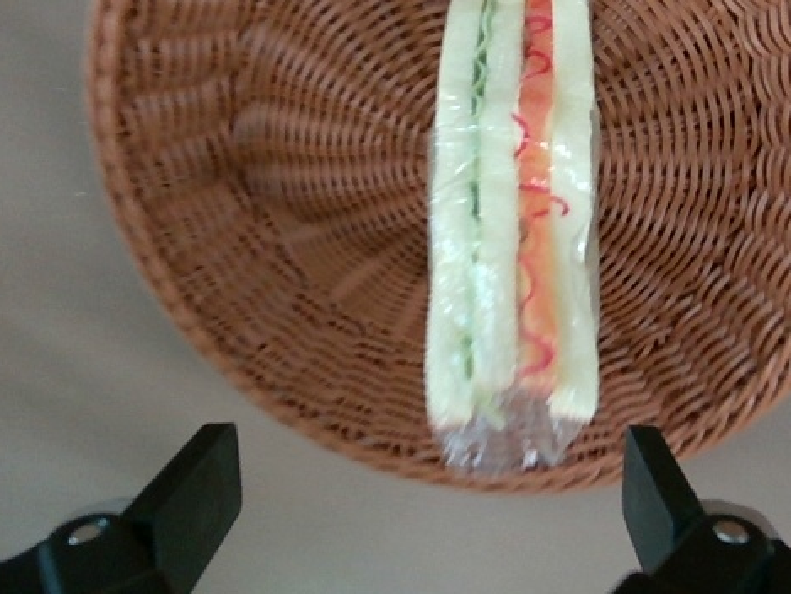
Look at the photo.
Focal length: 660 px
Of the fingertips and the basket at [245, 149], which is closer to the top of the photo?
the basket at [245, 149]

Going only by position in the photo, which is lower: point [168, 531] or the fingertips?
point [168, 531]

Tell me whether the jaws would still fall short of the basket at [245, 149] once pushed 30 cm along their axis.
no

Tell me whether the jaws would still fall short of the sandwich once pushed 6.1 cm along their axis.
no

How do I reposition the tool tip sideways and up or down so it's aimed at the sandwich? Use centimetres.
right 2.0 cm / up 5.2 cm

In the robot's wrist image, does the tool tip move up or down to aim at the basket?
up

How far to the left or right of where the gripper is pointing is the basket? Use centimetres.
left 9.4 cm

